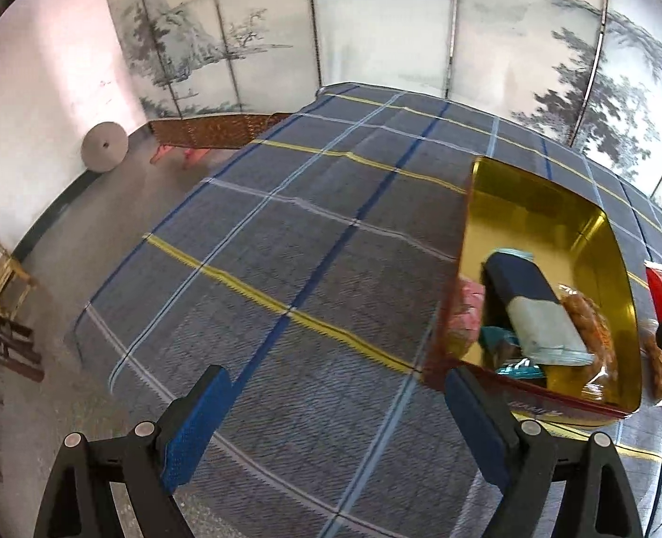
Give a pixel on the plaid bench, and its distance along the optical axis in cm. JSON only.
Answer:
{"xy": [292, 261], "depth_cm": 24.7}

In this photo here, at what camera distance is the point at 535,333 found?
14.1 cm

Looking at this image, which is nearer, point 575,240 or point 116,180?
point 575,240

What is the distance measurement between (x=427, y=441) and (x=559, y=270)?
21.4 cm

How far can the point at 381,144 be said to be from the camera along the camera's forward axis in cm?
37.0

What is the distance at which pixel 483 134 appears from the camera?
0.40 m

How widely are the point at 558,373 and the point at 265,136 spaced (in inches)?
18.17

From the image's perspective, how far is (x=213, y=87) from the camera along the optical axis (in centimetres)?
120.6

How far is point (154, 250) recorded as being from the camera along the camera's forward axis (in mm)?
271

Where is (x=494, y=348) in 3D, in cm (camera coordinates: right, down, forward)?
(11.4, 5.4, 17.3)

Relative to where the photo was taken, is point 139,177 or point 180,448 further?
point 139,177

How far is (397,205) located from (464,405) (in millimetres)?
233

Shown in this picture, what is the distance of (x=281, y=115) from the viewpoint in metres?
1.22

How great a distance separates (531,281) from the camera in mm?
185

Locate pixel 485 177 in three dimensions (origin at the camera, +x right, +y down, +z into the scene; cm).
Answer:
(16.8, -10.3, 27.3)

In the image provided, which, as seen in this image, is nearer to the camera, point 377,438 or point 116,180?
point 377,438

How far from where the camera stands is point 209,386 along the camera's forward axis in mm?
87

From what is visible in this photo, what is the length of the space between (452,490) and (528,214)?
0.949ft
